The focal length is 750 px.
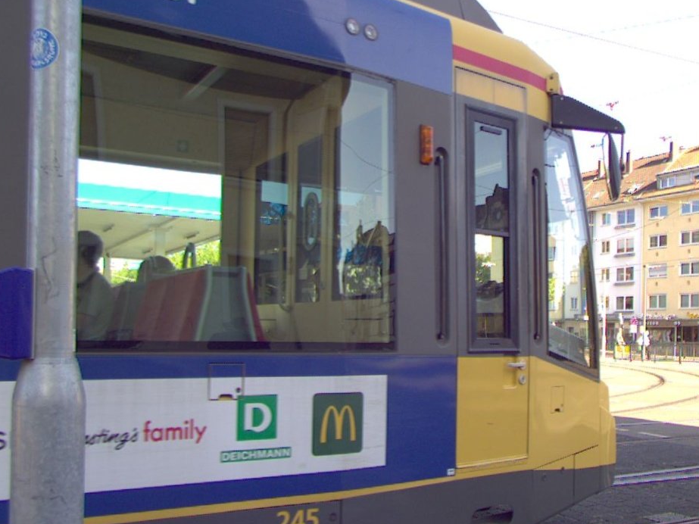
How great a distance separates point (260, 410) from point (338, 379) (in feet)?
1.44

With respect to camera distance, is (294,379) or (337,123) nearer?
(294,379)

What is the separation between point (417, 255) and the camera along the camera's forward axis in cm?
382

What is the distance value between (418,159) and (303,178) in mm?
664

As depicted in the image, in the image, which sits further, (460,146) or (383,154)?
(460,146)

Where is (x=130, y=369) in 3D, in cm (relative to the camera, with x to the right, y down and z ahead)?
(-86, 41, 293)

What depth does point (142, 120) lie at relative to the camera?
5262 millimetres

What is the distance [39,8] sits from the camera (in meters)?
1.63

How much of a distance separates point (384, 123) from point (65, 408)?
1934 mm

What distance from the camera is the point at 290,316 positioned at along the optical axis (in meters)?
3.89

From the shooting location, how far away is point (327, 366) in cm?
338

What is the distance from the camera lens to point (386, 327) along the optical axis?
12.0ft

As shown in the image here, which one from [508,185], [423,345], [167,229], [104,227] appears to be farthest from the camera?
[167,229]

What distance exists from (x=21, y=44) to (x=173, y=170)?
164 inches

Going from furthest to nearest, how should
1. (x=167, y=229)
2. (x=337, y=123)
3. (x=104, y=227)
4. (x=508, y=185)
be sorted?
(x=167, y=229), (x=508, y=185), (x=337, y=123), (x=104, y=227)

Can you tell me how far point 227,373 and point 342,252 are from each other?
30.9 inches

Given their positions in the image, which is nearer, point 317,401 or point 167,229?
point 317,401

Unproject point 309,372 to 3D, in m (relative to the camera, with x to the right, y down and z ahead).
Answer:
(-0.18, 0.48, 3.33)

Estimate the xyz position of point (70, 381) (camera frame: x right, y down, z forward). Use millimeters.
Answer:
(-1047, 435, 2818)

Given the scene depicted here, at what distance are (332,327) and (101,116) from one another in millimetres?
2614

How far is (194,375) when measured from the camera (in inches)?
120

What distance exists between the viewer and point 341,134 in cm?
354

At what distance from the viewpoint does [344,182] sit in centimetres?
352
